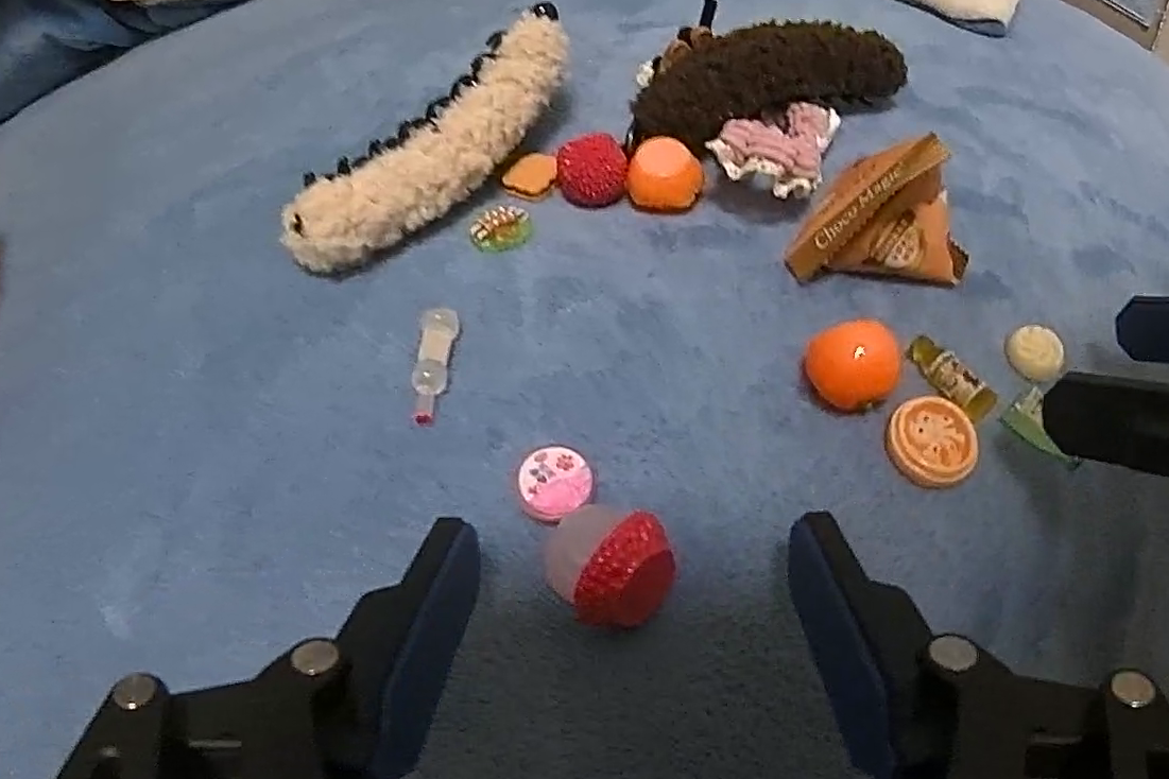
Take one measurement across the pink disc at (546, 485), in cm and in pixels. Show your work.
Physical span ~ 1.8 cm
Edge pixels: (522, 501), (586, 460)
Apparent span = sqrt((586 - 522)**2 + (501 - 460)**2) = 76 px
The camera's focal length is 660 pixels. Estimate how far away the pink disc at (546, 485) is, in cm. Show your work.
Distance from the camera = focal length * physical span / apparent span = 660 * 1.8 / 76 = 15.6 cm
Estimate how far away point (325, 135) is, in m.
0.254
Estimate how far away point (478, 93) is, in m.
0.207
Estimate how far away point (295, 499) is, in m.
0.148
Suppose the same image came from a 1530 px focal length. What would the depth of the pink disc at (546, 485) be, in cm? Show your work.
Distance from the camera = focal length * physical span / apparent span = 1530 * 1.8 / 76 = 36.2 cm
